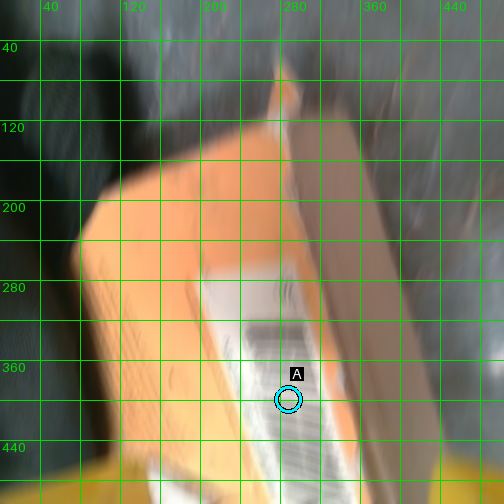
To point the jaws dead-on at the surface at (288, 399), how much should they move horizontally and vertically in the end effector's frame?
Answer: 0 mm to the left, 8 mm up.
